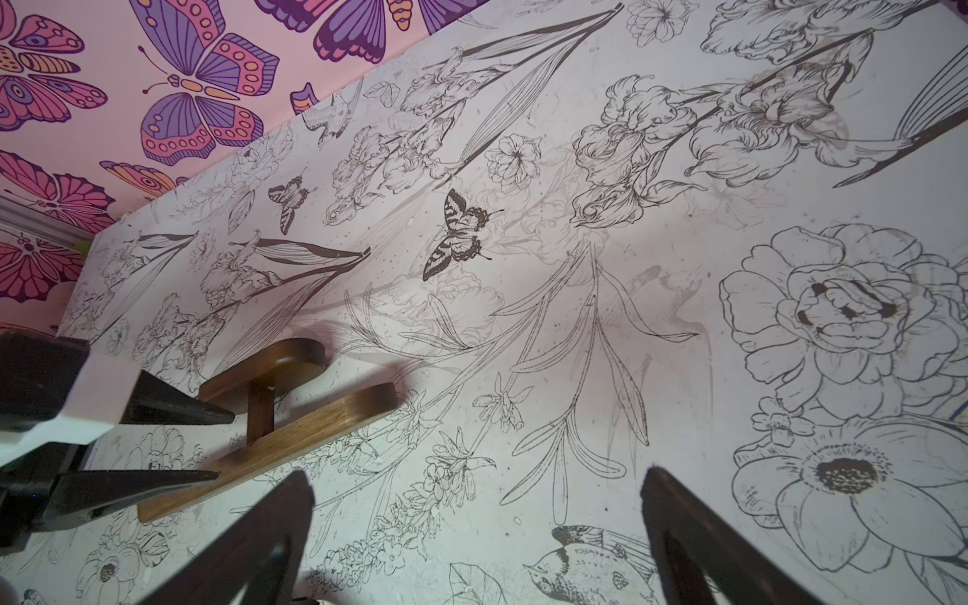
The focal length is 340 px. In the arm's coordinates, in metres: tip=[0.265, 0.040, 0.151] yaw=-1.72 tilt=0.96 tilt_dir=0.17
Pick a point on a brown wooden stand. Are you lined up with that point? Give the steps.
Brown wooden stand: at (287, 364)
Where the gripper would land if lowered vertically: (569, 476)
Gap right in the image: about -0.216 m
Gap up in the image: about 0.075 m
Image right, in the arm's axes = (cos(yaw), sin(yaw)) = (cos(-1.72), sin(-1.72)) = (-0.149, -0.989)
Image up, in the arm's axes = (-sin(yaw), cos(yaw)) = (0.989, -0.149)
Move = gap right * image right + gap up * image up = -0.216 * (-0.149, -0.989) + 0.075 * (0.989, -0.149) = (0.106, 0.202) m
Target = tip + move = (0.265, 0.040) + (0.106, 0.202) = (0.371, 0.242) m
Distance to move = sqrt(0.106^2 + 0.202^2) = 0.228 m
Lined up (within 0.02 m)? 0.228 >= 0.02, so no
